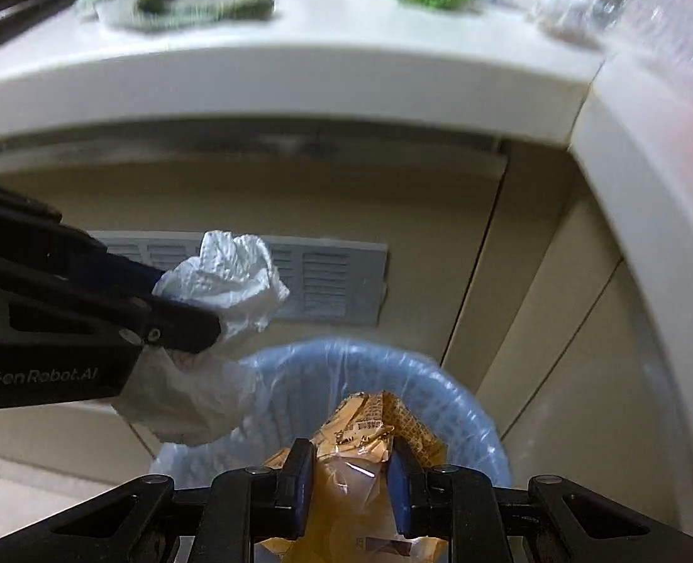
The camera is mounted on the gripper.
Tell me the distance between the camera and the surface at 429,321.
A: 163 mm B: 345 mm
B
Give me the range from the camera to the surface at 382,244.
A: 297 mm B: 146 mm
A
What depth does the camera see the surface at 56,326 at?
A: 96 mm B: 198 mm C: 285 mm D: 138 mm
A
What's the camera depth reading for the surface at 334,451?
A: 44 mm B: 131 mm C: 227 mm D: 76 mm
B
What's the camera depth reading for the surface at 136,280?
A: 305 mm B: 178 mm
B
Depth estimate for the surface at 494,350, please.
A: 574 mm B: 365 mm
B
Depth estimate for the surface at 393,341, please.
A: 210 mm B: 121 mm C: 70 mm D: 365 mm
D
